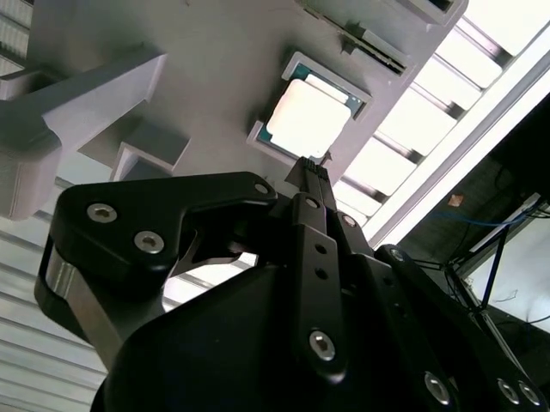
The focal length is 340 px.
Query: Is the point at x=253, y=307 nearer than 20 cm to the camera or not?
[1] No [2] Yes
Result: [2] Yes
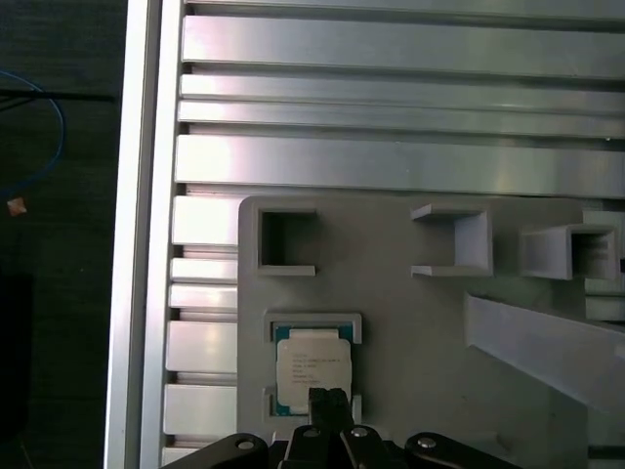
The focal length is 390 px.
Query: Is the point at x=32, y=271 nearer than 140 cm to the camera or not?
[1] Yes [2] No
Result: [1] Yes
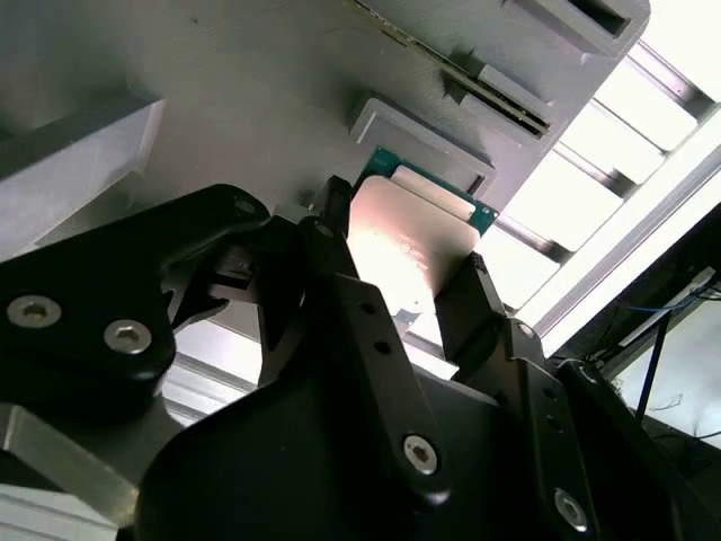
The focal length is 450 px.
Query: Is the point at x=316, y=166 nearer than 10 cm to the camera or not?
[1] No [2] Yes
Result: [1] No
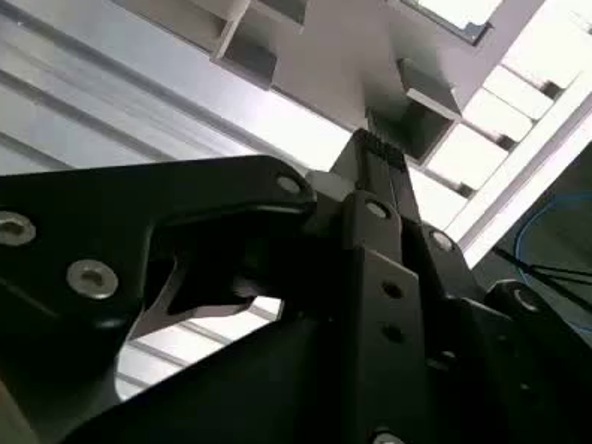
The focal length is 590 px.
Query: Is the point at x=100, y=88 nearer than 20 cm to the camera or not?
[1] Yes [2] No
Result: [2] No
